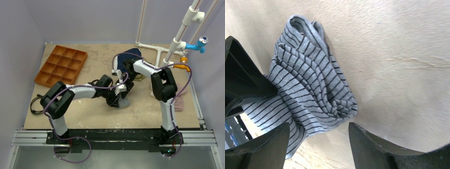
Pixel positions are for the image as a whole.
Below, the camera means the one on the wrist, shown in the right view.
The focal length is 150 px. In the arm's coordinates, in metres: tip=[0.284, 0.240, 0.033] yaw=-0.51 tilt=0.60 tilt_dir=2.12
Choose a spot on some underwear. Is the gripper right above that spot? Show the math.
Underwear: pixel (309, 88)
Going straight down, the gripper lands at: (321, 120)
Offset right in the picture ≈ -0.017 m
Offset up in the picture ≈ 0.030 m
Picture right, in the arm's axes = (cos(yaw), sin(yaw)) = (cos(-0.51), sin(-0.51)) = (0.873, -0.488)
Picture up, in the arm's axes = (-sin(yaw), cos(yaw)) = (0.488, 0.873)
Move = offset right · picture right + offset up · picture up = -0.017 · (0.873, -0.488) + 0.030 · (0.488, 0.873) = (0.000, 0.034) m
Goal = tip + move = (0.284, 0.240) + (0.000, 0.034) = (0.284, 0.274) m
Length of the move = √(0.000² + 0.034²) = 0.034 m
Lined up (within 0.02 m)? 0.034 ≥ 0.02, so no
